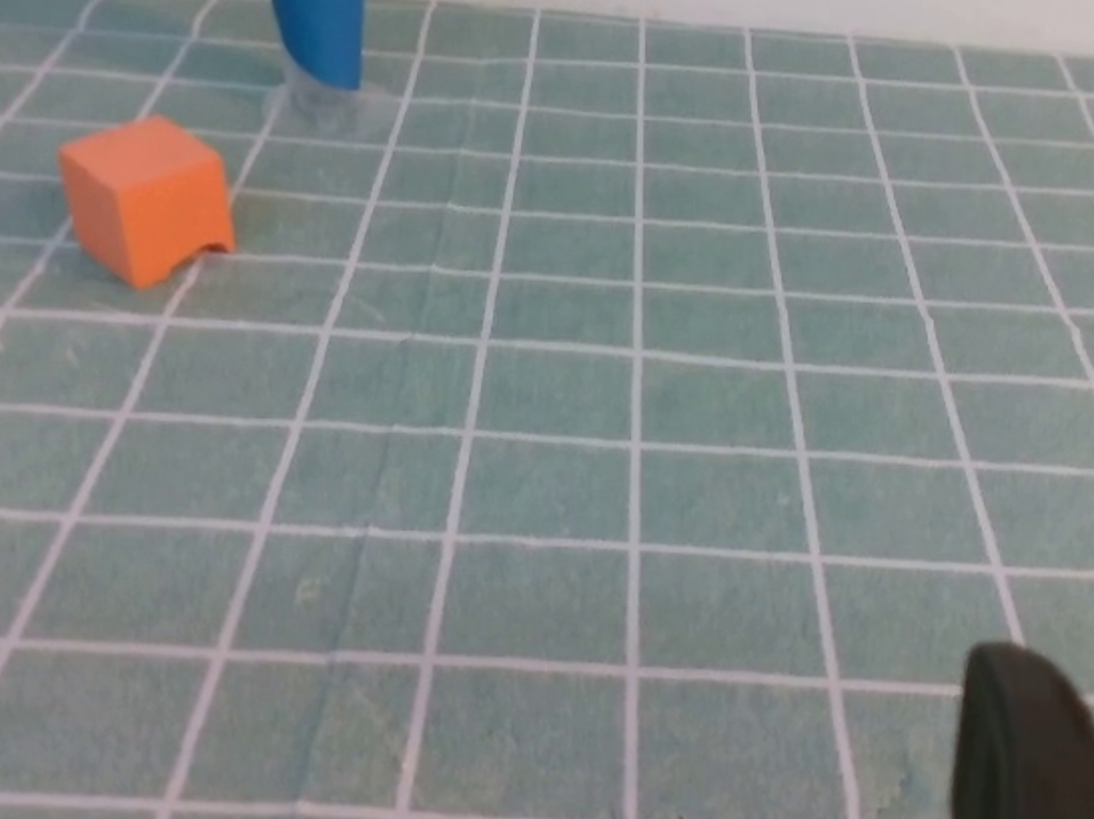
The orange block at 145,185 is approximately 5.0 centimeters in width.
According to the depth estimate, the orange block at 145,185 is 37.1 centimeters from the camera.
